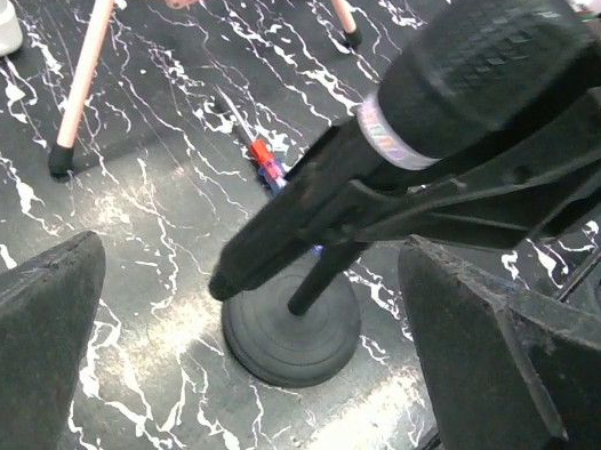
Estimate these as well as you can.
Q1. Tell me whether the jaws would still fall short of the black microphone once pushed 3 inches along their axis. Return a boolean.
A1. False

Q2. For alignment with the tripod leg located at (x=62, y=150), what lateral step should the arm take, in inches? Number only. Count right as positive.
A2. -6.3

Q3. Is the black microphone leftwards compared to the claw? Return a boolean.
A3. False

Q4. By how much should the gripper move forward to bring its tips level with the tripod leg located at (x=62, y=150), in inches? Number only.
A4. 7.9

